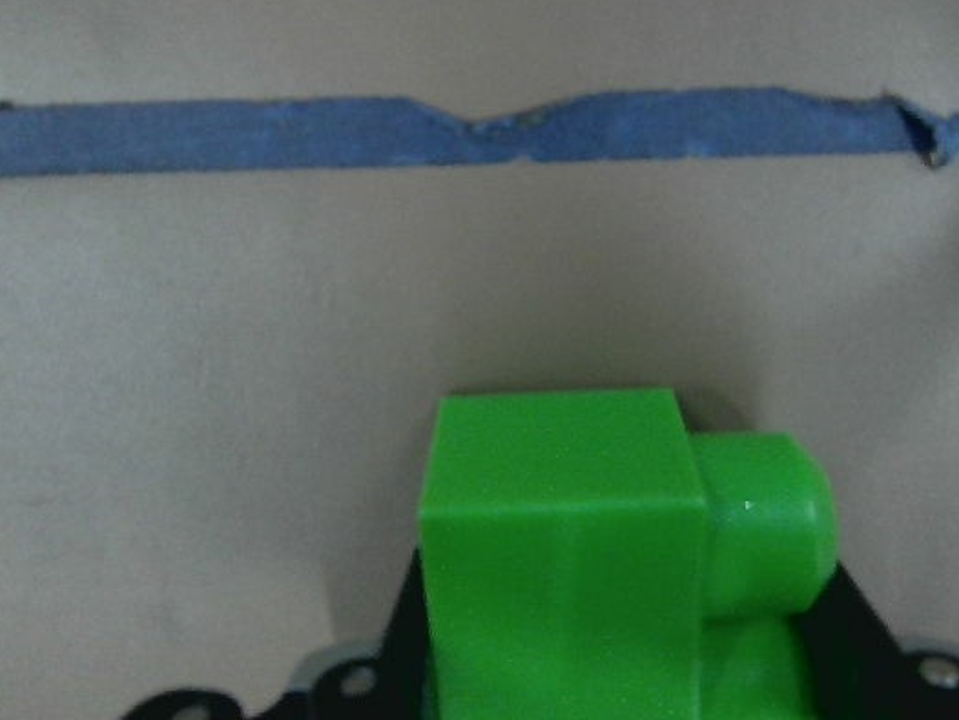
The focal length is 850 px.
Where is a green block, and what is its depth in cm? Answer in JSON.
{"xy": [589, 533], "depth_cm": 11.2}
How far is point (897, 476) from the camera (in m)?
0.147
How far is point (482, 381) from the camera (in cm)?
13.8
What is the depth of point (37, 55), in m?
0.117
